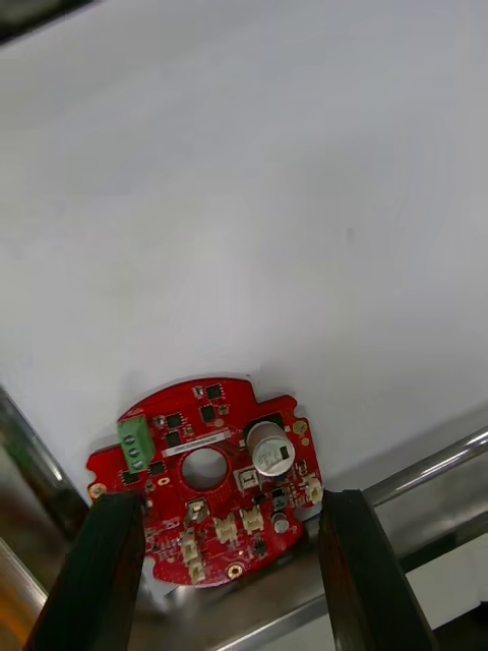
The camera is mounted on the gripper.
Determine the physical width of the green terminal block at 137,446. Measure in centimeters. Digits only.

1.1

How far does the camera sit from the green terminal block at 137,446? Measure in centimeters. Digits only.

14.5

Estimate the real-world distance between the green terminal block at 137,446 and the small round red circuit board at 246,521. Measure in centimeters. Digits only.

5.6

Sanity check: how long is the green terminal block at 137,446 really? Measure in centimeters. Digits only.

1.9

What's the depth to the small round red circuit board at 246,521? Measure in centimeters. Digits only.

16.1

